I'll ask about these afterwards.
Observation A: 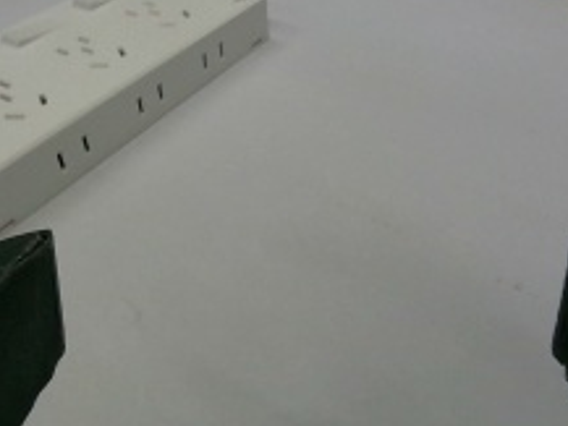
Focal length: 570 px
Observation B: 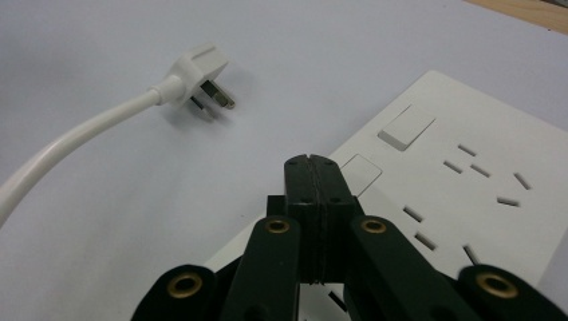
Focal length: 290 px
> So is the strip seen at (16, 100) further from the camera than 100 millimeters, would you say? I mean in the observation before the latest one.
Yes.
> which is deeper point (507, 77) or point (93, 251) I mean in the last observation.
Point (507, 77).
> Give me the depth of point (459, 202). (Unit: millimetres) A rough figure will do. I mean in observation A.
Approximately 209 millimeters.
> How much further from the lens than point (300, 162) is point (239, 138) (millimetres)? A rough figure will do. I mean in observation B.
Approximately 71 millimeters.
